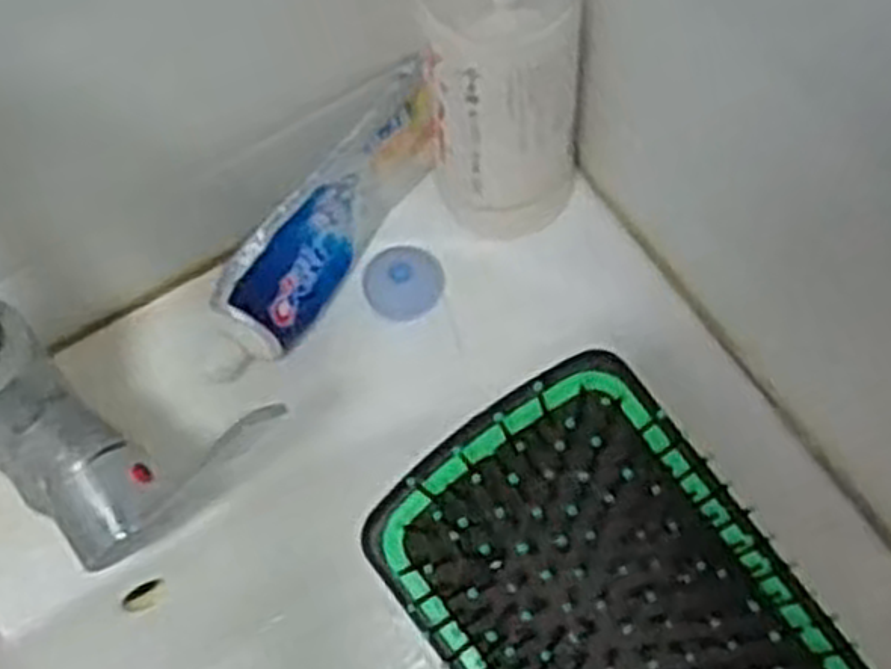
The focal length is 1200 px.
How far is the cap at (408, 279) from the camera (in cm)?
55.9
